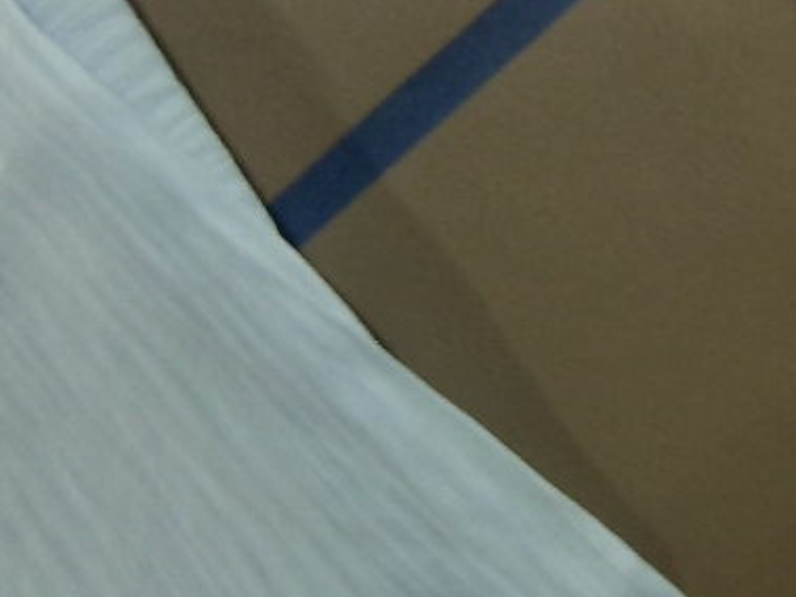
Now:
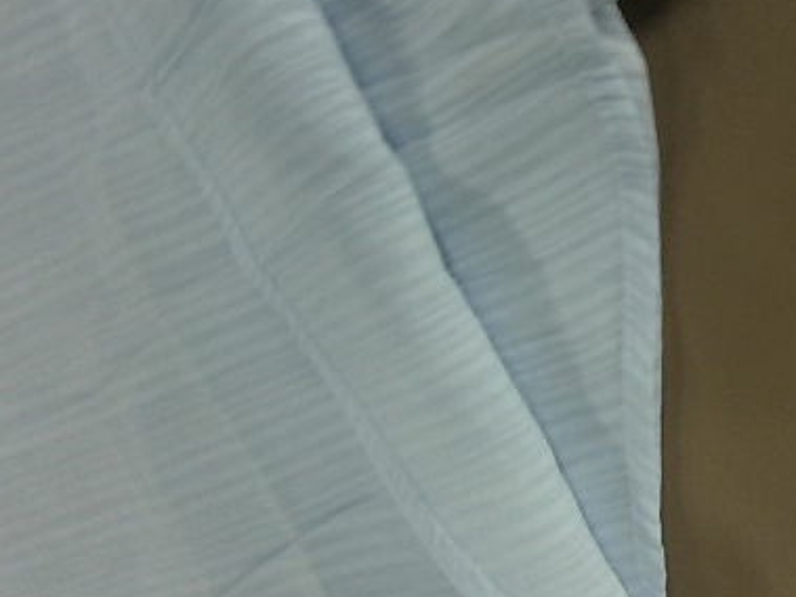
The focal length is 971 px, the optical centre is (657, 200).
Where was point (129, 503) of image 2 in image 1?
out of view
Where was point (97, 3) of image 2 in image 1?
out of view
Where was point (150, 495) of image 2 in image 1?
out of view
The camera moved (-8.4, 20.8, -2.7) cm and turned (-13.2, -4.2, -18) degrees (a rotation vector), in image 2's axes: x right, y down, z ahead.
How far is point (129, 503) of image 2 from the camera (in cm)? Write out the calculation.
Same point in image 1: out of view, so can't triangulate
Estimated depth: about 29.1 cm
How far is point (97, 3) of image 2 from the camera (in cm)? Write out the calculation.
Same point in image 1: out of view, so can't triangulate
Estimated depth: about 27.5 cm
